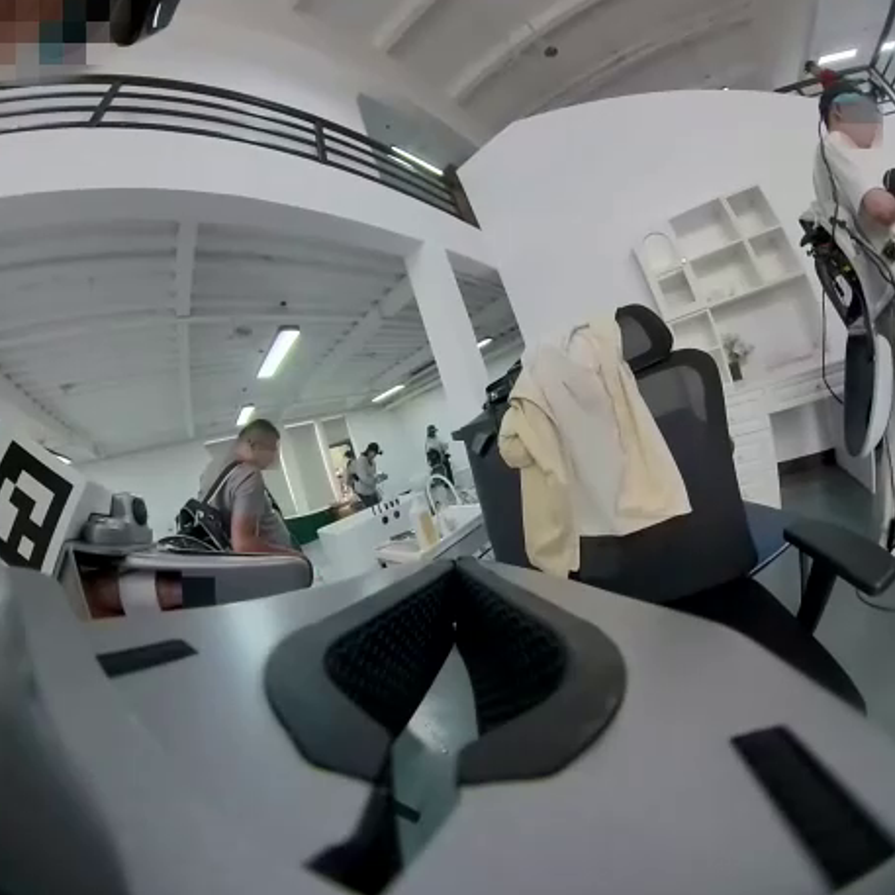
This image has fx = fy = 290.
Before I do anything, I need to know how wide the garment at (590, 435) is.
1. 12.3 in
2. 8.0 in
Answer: 1. 12.3 in
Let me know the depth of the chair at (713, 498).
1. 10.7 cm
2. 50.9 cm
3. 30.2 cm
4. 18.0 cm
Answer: 2. 50.9 cm
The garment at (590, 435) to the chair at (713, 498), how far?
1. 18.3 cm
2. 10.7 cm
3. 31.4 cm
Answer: 3. 31.4 cm
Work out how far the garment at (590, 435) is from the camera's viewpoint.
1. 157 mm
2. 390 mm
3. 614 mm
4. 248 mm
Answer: 3. 614 mm
